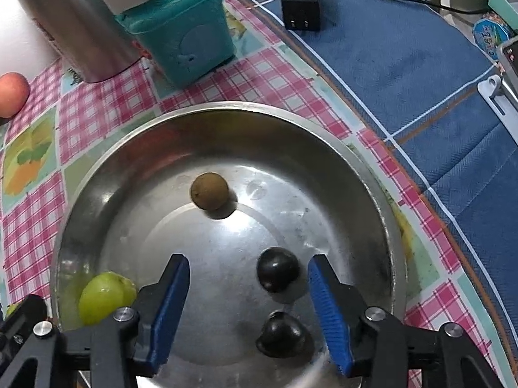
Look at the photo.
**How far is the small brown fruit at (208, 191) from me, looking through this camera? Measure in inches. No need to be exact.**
Roughly 7 in

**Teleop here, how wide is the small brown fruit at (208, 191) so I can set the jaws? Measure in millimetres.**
Roughly 24 mm

